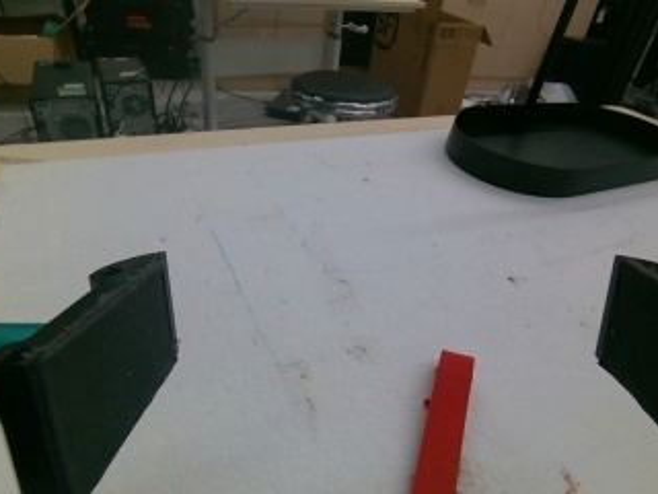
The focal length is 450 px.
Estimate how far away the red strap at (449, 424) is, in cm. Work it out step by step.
Real size ≈ 1.6 cm
Edges: (427, 421), (463, 426)
Apparent size = √((463 − 427)² + (426 − 421)²) = 36 px
Depth = focal length × real size / apparent size = 450 × 1.6 / 36 = 20.0 cm
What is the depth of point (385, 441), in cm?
19.0
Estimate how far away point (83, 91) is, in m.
1.269
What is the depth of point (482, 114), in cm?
50.8
